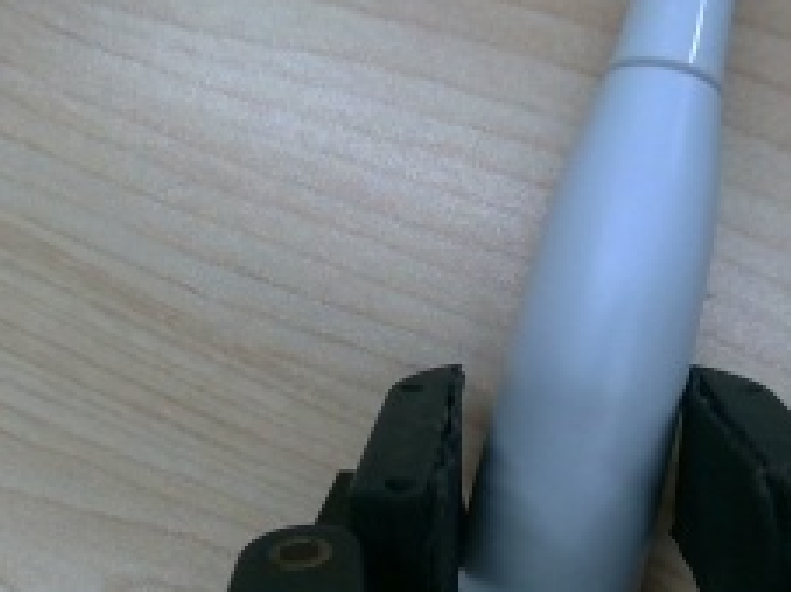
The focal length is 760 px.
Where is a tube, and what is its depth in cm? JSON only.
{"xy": [565, 506], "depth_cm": 8.6}
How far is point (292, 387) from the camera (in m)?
0.118
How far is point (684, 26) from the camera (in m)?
0.092
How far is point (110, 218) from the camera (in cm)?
11.9
